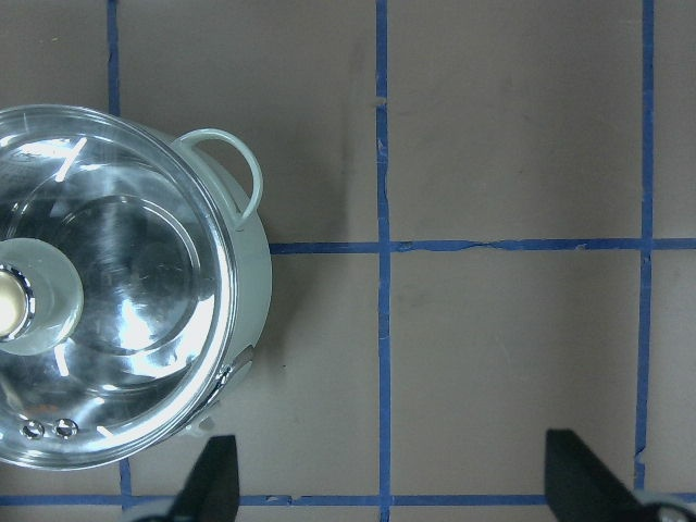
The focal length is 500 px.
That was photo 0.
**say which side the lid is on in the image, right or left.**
left

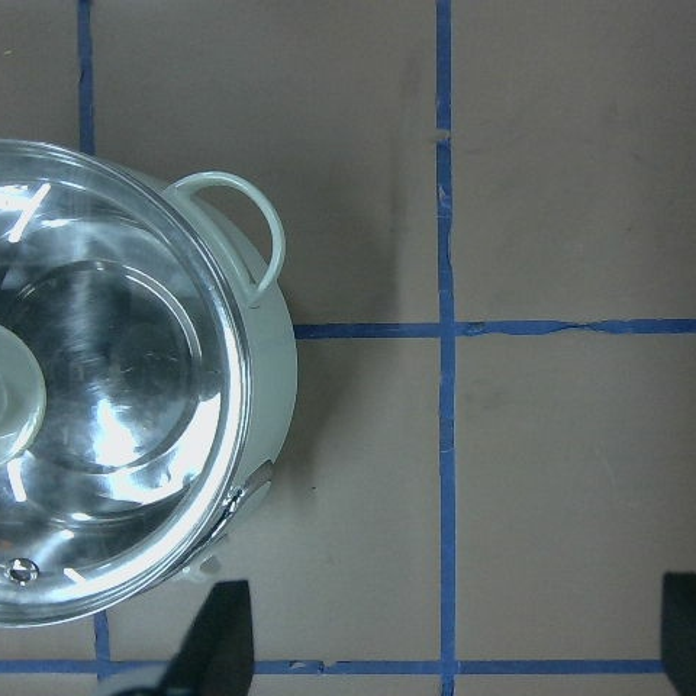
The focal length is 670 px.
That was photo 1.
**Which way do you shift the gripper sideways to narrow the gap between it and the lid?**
left

